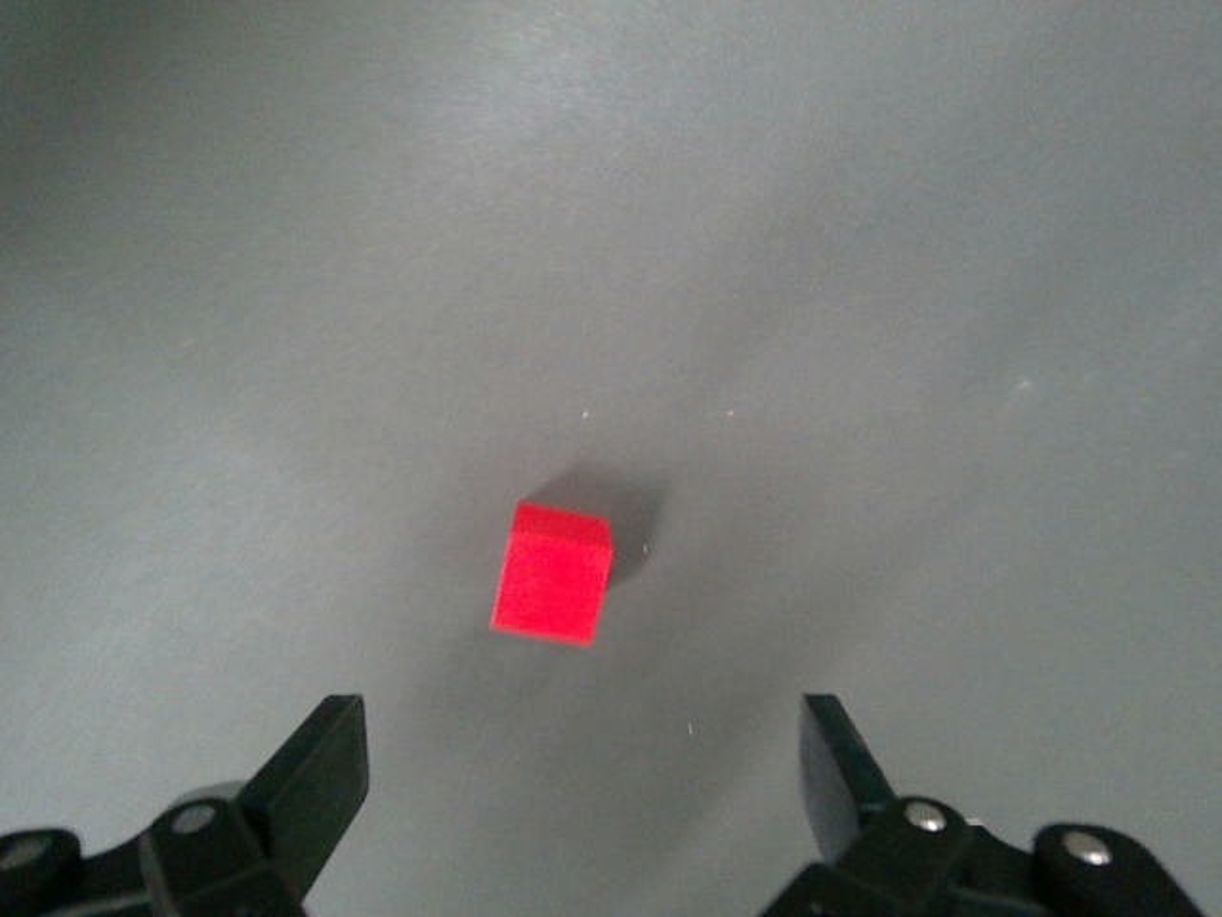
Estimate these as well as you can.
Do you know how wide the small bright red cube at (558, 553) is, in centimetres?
3.4 cm
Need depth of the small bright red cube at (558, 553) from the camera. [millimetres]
240 mm
